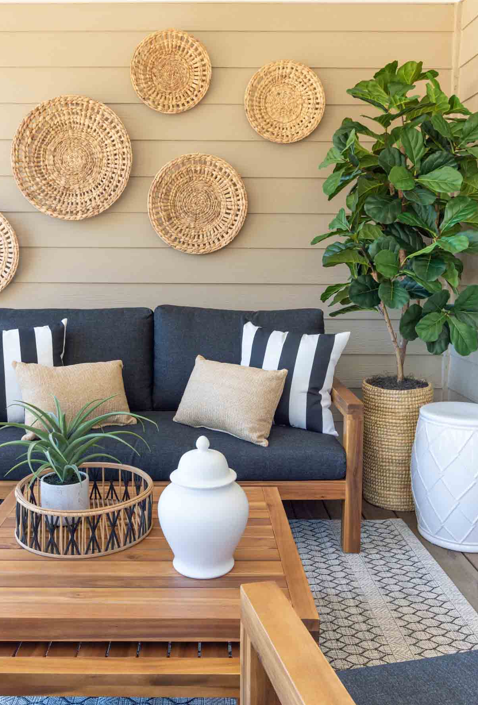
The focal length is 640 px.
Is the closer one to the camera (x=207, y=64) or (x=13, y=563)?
(x=13, y=563)

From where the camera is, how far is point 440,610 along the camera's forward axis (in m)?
2.15

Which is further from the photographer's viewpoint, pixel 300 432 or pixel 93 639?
pixel 300 432

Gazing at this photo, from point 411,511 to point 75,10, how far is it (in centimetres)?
296

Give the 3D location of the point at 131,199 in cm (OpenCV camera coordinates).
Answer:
(-56, -80, 335)

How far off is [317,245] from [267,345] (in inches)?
32.5

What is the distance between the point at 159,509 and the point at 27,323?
5.64 feet

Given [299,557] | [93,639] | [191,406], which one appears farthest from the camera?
[191,406]

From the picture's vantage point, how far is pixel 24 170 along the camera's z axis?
10.7 ft

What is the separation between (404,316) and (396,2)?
65.0 inches

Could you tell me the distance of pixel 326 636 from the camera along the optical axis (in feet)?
6.56

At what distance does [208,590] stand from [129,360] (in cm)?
164

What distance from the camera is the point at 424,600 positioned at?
2223mm

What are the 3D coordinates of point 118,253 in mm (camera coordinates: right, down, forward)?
(-636, -521, 3382)

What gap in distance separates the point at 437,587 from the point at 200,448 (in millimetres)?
1266

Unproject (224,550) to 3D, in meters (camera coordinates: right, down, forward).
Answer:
(-0.04, 0.48, 1.55)

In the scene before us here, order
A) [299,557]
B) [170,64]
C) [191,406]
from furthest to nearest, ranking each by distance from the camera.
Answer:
[170,64] > [191,406] > [299,557]

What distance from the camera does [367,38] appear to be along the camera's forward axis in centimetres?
331

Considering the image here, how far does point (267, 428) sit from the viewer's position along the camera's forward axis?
2.61 metres

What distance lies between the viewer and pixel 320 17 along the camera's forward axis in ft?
10.8

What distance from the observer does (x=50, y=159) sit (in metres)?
3.28

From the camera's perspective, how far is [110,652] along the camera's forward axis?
1429 millimetres

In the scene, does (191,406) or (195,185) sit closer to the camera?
(191,406)
